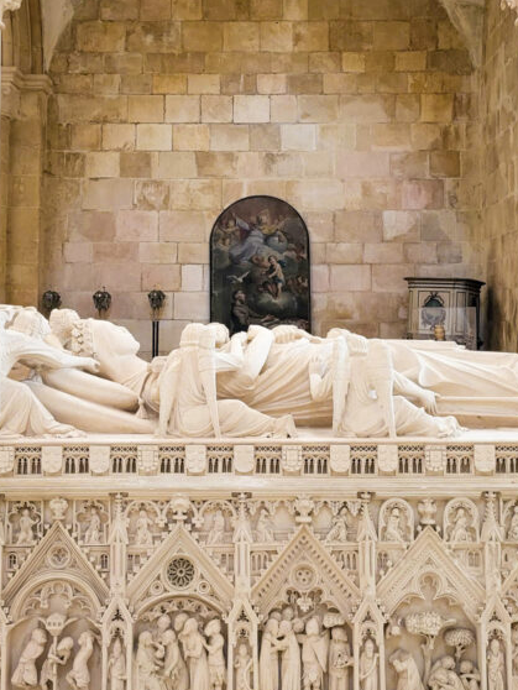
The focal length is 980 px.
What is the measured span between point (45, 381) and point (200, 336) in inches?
23.8

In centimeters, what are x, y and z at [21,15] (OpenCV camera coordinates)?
(-243, -337, 974)

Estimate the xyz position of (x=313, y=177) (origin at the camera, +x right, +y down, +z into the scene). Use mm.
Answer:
(572, -1762, 10191)

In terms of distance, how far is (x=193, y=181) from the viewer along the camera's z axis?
10.2 m

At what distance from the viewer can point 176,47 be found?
33.2 feet

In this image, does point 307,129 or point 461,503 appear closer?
point 461,503

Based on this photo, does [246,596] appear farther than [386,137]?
No

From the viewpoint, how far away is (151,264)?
10.2 m

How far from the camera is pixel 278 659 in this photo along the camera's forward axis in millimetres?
3090

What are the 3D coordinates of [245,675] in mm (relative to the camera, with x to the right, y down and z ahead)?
(-42, 991, 3065)

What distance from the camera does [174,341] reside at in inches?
400

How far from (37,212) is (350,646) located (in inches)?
305

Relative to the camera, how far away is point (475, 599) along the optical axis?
309 centimetres

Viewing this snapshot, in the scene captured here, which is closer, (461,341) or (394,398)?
(394,398)

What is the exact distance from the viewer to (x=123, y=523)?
309cm

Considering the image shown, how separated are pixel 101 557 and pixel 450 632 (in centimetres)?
110

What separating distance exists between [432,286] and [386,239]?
108 centimetres

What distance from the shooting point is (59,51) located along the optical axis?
33.3ft

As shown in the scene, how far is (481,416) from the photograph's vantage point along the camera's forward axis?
3.44 m

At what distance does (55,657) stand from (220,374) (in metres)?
1.01

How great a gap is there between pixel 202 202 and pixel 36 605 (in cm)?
747
